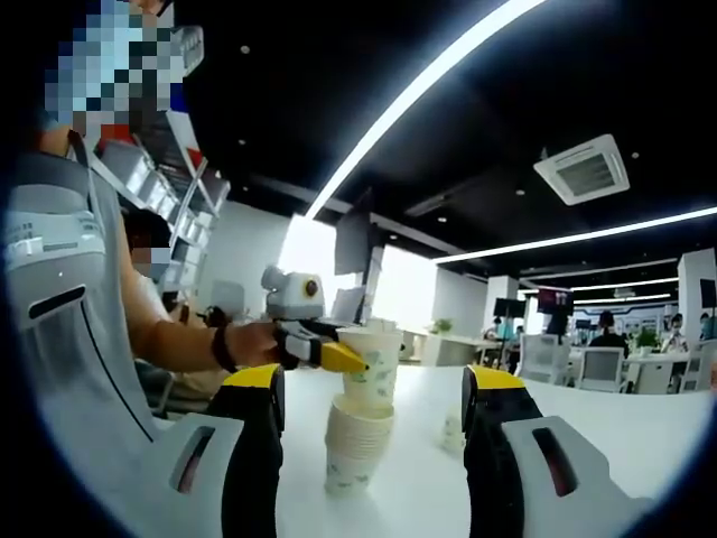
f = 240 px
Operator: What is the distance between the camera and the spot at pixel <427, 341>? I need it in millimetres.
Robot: 4271 mm
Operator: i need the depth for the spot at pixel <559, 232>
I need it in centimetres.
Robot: 315.0 cm
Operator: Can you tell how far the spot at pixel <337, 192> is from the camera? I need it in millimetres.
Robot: 4220 mm
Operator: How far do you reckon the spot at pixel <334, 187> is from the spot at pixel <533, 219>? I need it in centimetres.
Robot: 317.7 cm
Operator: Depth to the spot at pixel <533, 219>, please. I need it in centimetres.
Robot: 311.6 cm
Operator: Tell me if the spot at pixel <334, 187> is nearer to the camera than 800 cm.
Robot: yes
